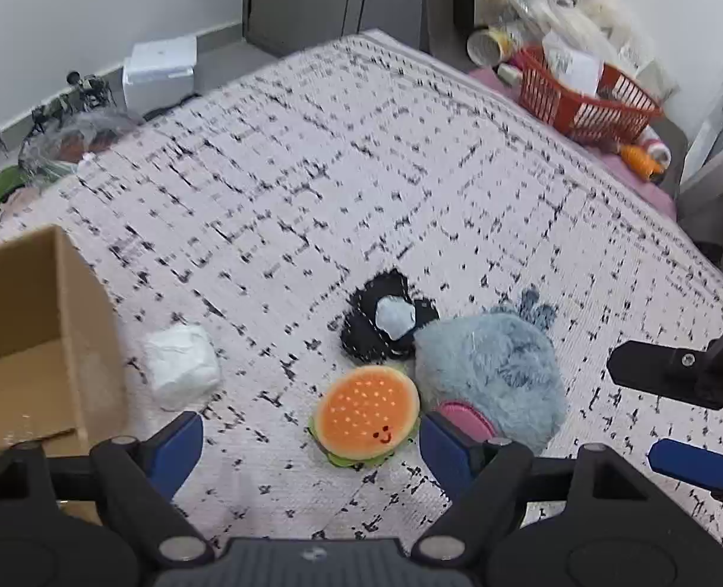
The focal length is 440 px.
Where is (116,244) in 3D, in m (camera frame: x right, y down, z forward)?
(-0.173, -0.037, 0.281)

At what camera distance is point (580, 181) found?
0.408 metres

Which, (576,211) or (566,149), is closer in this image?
(576,211)

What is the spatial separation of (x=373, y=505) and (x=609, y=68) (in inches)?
25.87

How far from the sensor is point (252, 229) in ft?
1.027

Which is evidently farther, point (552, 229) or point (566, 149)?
point (566, 149)

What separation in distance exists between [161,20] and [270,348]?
1.297 meters

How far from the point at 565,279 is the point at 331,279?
0.192 metres

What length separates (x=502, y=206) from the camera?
364mm

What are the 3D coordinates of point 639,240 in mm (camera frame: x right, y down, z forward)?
(284, -56, 383)

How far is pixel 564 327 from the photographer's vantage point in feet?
1.009

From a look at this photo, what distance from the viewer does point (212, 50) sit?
1289mm

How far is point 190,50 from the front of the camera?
40.42 inches

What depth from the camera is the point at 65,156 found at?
2.764 ft

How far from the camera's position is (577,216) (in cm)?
38.1

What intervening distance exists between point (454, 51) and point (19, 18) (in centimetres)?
103.5

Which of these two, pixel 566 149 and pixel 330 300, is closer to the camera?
pixel 330 300
